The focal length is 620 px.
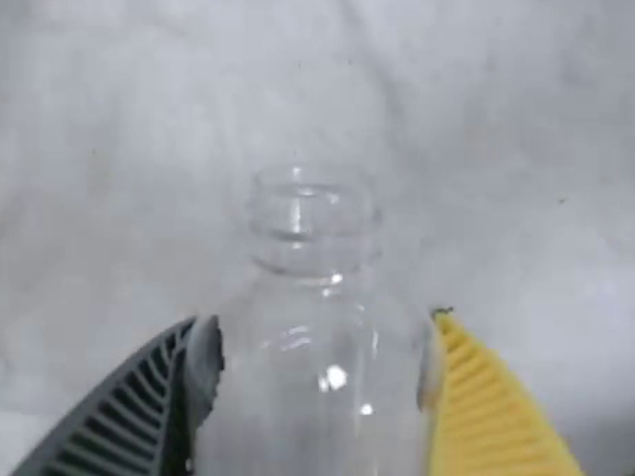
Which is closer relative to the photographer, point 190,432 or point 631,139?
point 190,432

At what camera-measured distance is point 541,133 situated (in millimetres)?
166

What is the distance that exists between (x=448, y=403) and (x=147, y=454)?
0.161 feet

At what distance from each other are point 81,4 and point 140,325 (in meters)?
0.09

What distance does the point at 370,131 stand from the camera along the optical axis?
16.4 centimetres

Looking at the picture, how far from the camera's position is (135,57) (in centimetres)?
15.6

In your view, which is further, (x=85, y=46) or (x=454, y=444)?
(x=85, y=46)

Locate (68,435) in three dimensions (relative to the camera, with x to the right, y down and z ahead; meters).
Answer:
(-0.037, 0.029, 0.091)

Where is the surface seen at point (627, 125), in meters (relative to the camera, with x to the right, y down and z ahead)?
(0.080, -0.029, 0.167)

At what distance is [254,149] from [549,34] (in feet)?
0.26

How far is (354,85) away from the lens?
0.16 meters

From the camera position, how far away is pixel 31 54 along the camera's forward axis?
15.5 cm

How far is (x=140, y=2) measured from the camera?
0.15 meters

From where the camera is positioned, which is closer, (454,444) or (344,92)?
(454,444)

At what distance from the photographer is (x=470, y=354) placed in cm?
11.6

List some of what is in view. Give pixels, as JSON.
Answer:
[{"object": "clear bottle", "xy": [315, 419]}]

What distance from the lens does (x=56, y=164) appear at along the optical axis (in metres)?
0.16

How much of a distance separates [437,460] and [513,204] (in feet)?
0.31
